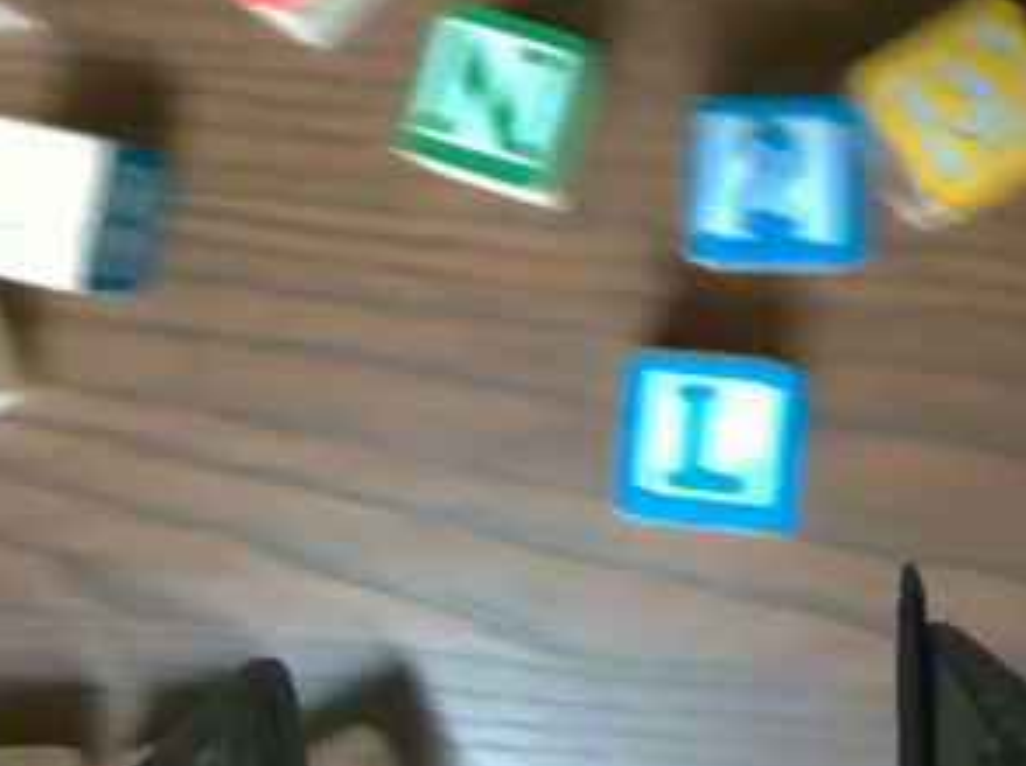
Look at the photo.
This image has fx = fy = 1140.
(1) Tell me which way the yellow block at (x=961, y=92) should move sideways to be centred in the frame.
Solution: left
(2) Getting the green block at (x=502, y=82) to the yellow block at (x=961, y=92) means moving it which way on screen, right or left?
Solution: right
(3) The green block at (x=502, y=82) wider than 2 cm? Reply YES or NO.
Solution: YES
